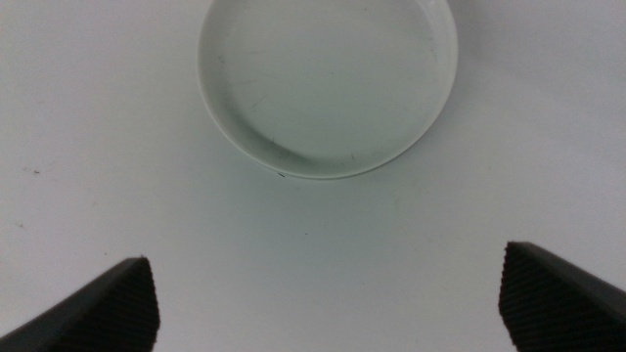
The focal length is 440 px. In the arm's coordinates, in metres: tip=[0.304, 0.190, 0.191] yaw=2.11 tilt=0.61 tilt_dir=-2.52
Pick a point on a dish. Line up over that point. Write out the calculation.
Dish: at (328, 82)
Spot straight below the gripper: (338, 296)
Offset right in the image: about -0.005 m
Offset up in the image: about 0.153 m
Image right, in the arm's axes = (cos(yaw), sin(yaw)) = (cos(2.11), sin(2.11)) = (-0.513, 0.858)
Image up, in the arm's axes = (-sin(yaw), cos(yaw)) = (-0.858, -0.513)
Move = offset right * image right + offset up * image up = -0.005 * (-0.513, 0.858) + 0.153 * (-0.858, -0.513) = (-0.129, -0.083) m
Goal = tip + move = (0.304, 0.190) + (-0.129, -0.083) = (0.175, 0.107) m
Length of the move = sqrt((-0.129)^2 + (-0.083)^2) = 0.153 m
Lined up before moving (within 0.02 m)? 0.153 >= 0.02, so no
